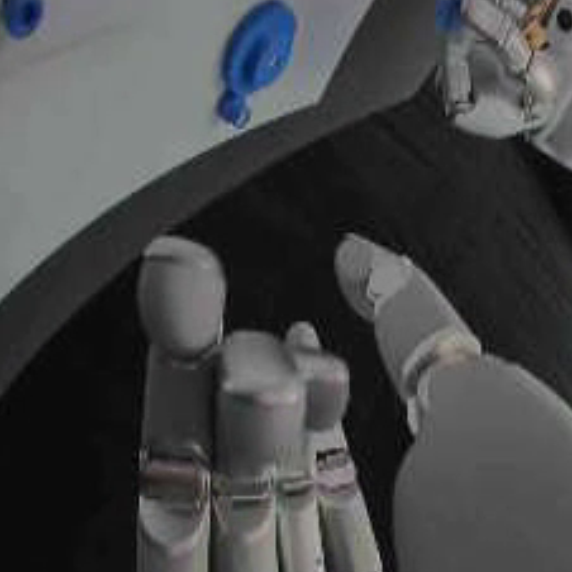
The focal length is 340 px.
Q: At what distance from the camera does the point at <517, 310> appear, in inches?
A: 50.0 in
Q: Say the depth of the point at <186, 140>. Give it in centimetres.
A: 25.8 cm
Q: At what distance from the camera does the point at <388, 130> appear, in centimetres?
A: 138.6 cm
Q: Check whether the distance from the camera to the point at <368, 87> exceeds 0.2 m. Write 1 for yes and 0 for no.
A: 1
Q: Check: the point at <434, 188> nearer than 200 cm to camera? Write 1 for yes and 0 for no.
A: 1
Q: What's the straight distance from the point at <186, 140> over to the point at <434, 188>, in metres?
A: 1.314 m
